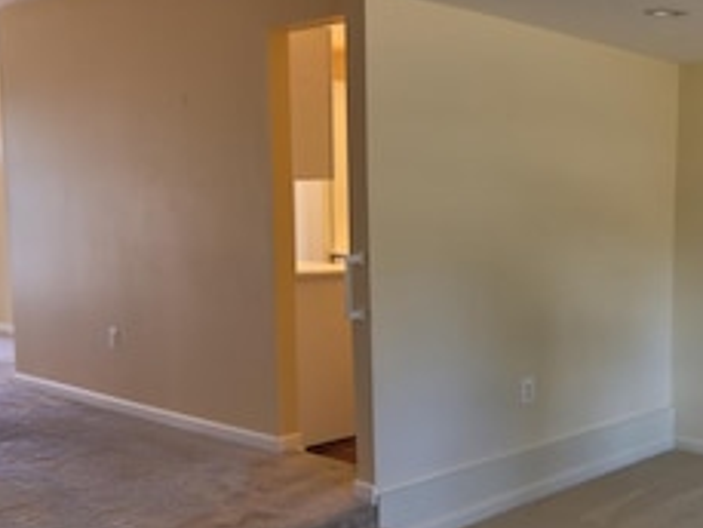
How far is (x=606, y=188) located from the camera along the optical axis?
4773mm

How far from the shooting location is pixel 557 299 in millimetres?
4557

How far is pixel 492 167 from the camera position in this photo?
13.8 feet

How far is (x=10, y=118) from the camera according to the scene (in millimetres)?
6420

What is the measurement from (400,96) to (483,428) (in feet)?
5.05

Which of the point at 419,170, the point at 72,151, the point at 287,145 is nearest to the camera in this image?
the point at 419,170

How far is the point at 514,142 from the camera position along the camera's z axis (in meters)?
4.31

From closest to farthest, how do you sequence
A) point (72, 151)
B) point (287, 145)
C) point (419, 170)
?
point (419, 170) < point (287, 145) < point (72, 151)

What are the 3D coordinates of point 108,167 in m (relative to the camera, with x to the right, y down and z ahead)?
(-1.28, -0.52, 5.67)

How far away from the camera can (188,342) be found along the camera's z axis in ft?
17.1

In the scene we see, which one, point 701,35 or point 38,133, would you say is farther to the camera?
point 38,133

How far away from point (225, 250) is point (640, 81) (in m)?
2.33

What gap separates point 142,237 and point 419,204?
2.06 metres

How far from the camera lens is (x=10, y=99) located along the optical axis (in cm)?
642

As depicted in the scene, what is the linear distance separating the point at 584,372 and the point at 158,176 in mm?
2479

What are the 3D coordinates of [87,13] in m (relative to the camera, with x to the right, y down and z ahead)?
(-1.39, -1.37, 5.77)

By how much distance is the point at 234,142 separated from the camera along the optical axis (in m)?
4.84

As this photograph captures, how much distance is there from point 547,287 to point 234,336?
62.3 inches

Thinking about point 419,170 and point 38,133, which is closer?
point 419,170

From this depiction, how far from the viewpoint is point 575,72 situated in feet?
15.0

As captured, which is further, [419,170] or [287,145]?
[287,145]

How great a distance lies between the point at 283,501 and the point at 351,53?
181 centimetres

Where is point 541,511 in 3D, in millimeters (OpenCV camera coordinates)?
(900, 1171, 4312)
